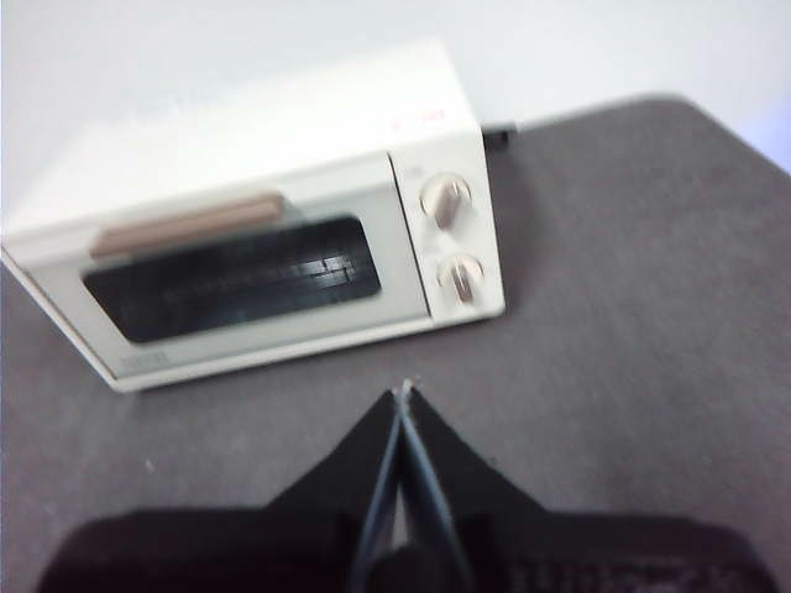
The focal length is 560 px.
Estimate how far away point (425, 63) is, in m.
0.48
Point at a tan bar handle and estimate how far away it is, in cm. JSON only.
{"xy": [262, 209], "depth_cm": 37.8}
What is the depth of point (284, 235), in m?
0.42
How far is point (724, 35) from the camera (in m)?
0.76
